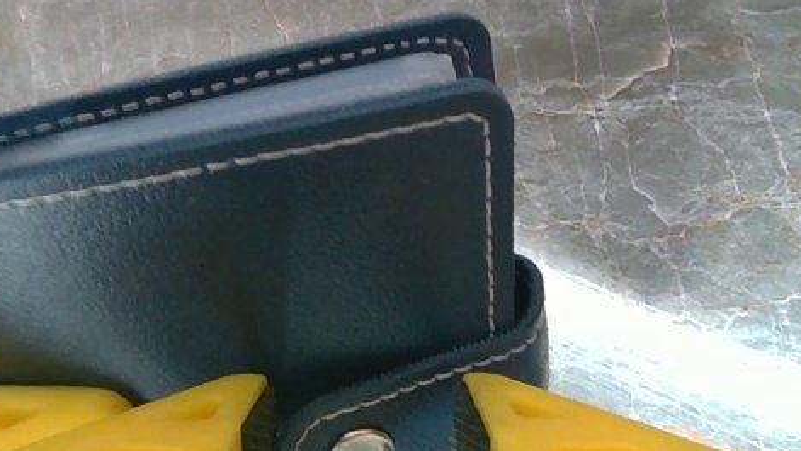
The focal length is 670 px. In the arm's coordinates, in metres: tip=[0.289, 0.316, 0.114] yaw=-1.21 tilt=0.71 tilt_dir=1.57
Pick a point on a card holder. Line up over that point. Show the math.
Card holder: at (220, 244)
Spot straight below the gripper: (365, 403)
Offset right in the image ≈ -0.008 m
Offset up in the image ≈ 0.027 m
Image right, in the arm's axes = (cos(yaw), sin(yaw)) = (cos(-1.21), sin(-1.21)) = (0.353, -0.936)
Image up, in the arm's axes = (-sin(yaw), cos(yaw)) = (0.936, 0.353)
Move = offset right · image right + offset up · image up = -0.008 · (0.353, -0.936) + 0.027 · (0.936, 0.353) = (0.022, 0.017) m
New position = tip + move = (0.289, 0.316) + (0.022, 0.017) = (0.311, 0.333) m
Distance to move = √(0.022² + 0.017²) = 0.028 m
Lined up to begin with (within 0.02 m)? 0.028 ≥ 0.02, so no
